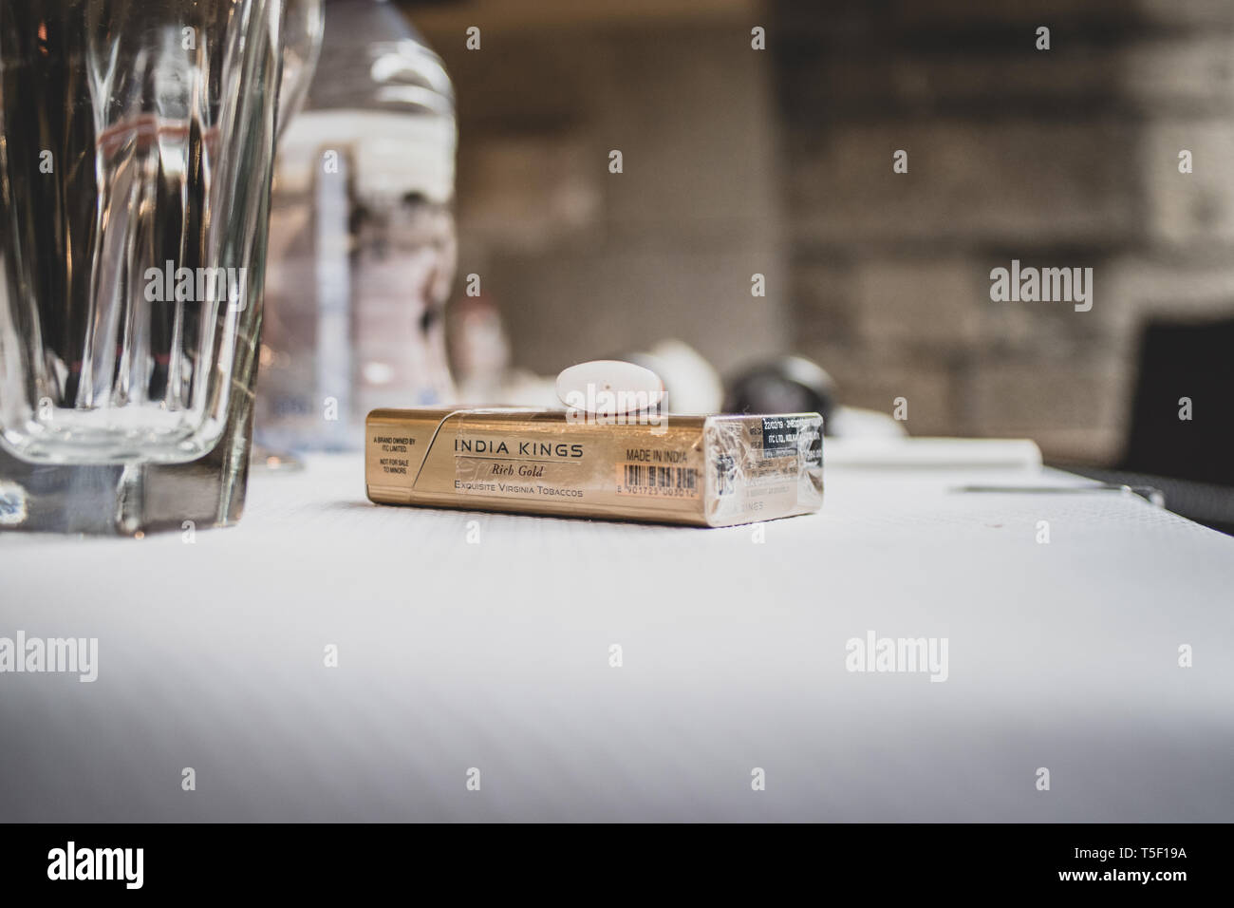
From one end to the other, the gold cigarette pack at [597, 463] is roughly 9.3 cm.
